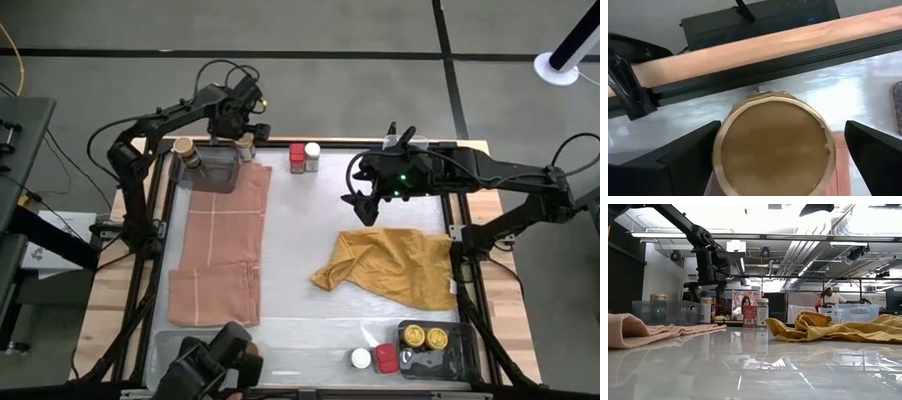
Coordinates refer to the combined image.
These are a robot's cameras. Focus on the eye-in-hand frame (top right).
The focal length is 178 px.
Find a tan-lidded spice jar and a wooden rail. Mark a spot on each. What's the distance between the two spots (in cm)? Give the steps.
Tan-lidded spice jar: pixel (773, 143), depth ≈ 8.4 cm
Wooden rail: pixel (757, 48), depth ≈ 17.7 cm
Offset across the image ≈ 7.2 cm
Depth offset = 17.7 - 8.4 = 9.3 cm
Straight-line distance = √(offset across the image² + depth offset²) = √(7.2² + 9.3²) = 11.8 cm
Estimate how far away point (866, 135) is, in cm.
8.6
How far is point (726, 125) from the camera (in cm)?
8.1
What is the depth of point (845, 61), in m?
0.18
